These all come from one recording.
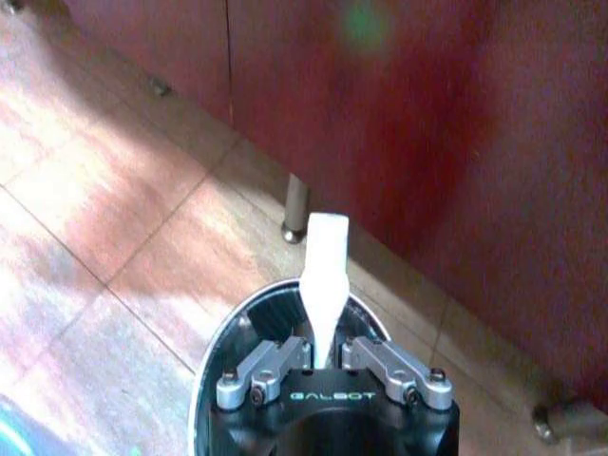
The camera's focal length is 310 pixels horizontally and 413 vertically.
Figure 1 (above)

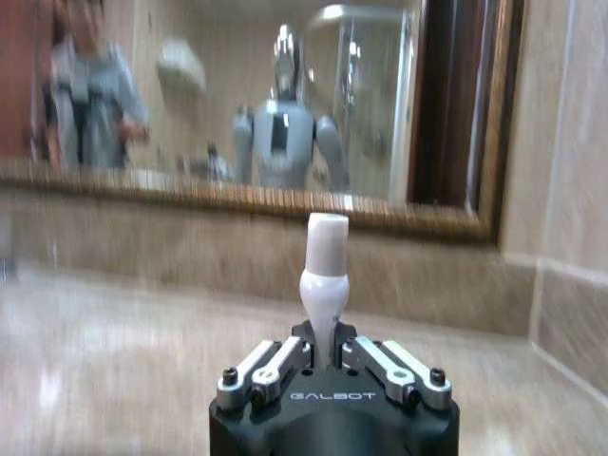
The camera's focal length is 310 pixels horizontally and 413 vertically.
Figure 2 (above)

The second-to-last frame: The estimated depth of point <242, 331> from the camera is 331 millimeters.
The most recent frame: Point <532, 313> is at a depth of 581 millimeters.
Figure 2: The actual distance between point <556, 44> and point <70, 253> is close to 1044 millimeters.
